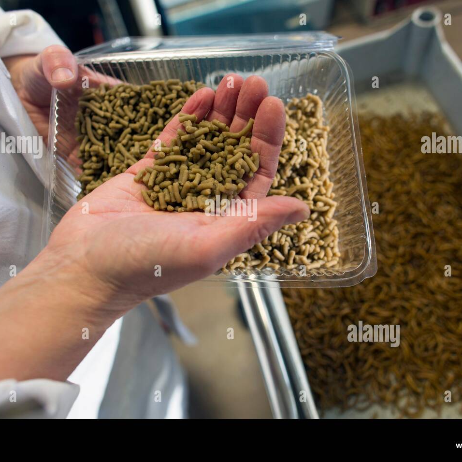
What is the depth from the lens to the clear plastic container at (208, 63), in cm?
33.0
